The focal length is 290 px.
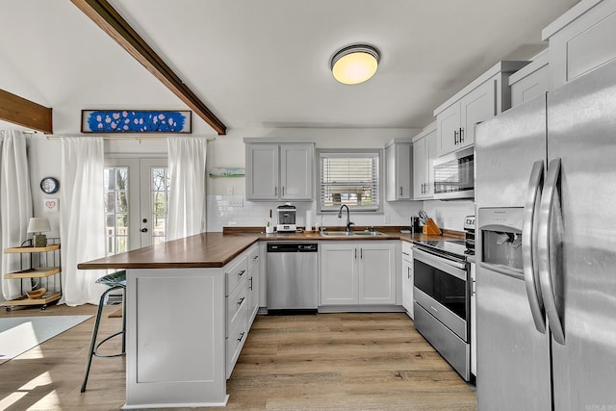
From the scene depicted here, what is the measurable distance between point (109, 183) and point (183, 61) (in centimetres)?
246

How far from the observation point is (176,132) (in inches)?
156

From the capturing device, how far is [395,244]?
3389 millimetres

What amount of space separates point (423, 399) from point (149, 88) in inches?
166

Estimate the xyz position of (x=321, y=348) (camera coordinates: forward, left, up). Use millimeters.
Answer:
(2555, -123, -1260)

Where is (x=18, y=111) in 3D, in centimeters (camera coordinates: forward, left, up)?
(346, 345, 112)

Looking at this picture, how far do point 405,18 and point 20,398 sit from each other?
3658 millimetres

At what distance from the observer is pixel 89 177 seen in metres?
3.85

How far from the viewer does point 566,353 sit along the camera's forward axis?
103cm

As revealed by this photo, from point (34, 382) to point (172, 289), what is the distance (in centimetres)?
142

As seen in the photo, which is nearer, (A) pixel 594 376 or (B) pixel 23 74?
(A) pixel 594 376

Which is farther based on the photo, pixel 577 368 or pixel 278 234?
pixel 278 234

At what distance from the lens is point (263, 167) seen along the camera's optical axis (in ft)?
12.4

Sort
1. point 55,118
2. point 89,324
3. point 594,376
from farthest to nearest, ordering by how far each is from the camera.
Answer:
point 55,118 → point 89,324 → point 594,376

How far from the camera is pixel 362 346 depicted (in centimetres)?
260

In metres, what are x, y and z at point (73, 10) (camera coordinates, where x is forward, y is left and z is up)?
(2.64, 2.13, 1.77)

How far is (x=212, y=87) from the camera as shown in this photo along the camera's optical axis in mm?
2908

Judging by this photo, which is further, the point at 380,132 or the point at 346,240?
the point at 380,132

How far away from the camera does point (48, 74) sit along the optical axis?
3443mm

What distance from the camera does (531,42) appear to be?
2164mm

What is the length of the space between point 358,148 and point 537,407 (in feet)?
11.0

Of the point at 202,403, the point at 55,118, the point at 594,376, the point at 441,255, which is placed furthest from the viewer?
the point at 55,118

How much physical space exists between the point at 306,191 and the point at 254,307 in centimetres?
155
